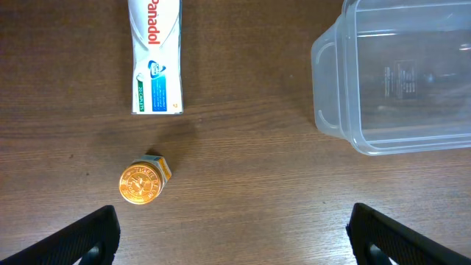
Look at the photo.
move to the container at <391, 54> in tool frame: Right 19.0cm; up 3.1cm; forward 23.1cm.
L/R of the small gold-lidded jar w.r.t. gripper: Left.
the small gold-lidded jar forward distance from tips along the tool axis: 11.0cm.
